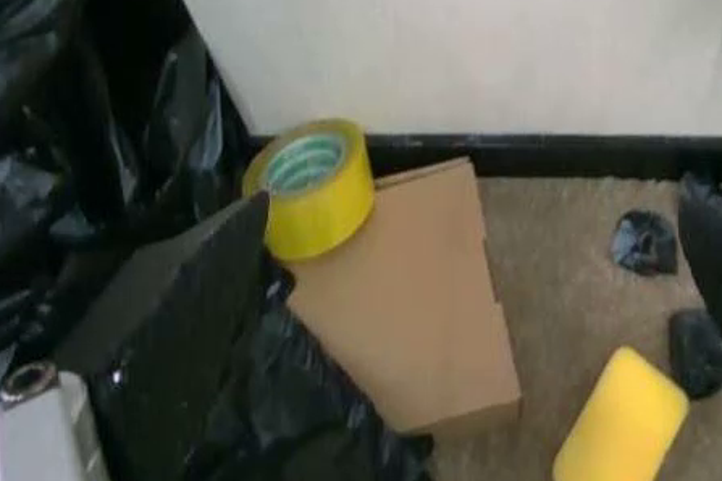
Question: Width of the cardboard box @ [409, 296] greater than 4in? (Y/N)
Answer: Y.

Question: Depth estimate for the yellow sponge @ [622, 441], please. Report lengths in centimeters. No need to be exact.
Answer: 43cm.

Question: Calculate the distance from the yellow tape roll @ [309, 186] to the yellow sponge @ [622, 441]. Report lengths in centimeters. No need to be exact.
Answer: 31cm.

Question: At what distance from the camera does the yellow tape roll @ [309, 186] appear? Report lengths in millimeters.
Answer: 462mm.

